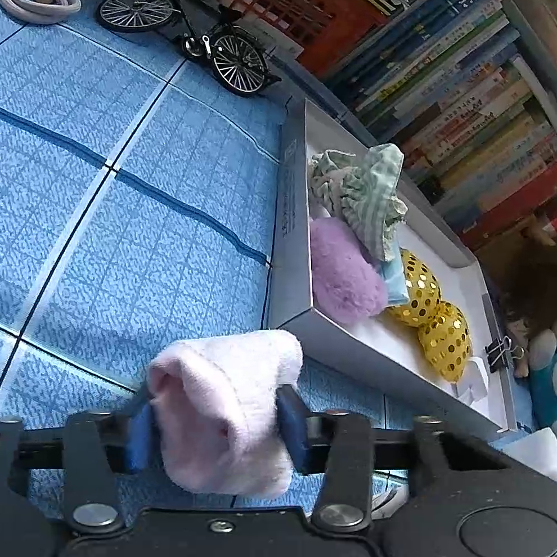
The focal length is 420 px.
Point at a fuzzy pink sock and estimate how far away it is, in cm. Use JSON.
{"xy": [223, 409], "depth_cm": 12.8}
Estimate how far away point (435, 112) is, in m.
0.452
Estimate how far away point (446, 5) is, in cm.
32.1
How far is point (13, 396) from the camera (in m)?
0.138
